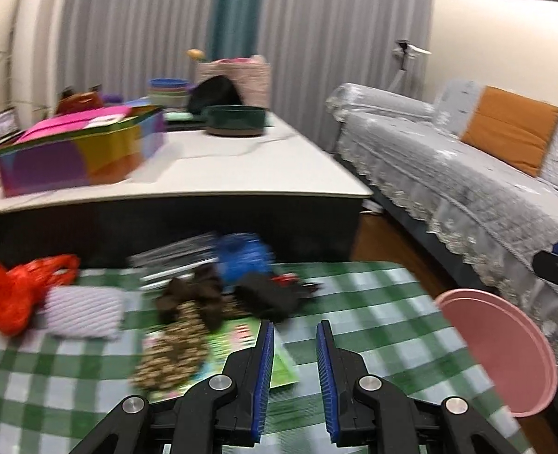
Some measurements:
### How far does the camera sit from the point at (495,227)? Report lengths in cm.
61 cm.

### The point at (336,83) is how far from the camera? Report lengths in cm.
200 cm.

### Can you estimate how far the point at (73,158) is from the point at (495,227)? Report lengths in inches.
35 in.

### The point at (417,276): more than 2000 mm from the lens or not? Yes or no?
No.

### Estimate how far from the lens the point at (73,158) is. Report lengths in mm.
277 mm.

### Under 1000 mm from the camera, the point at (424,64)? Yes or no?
No.

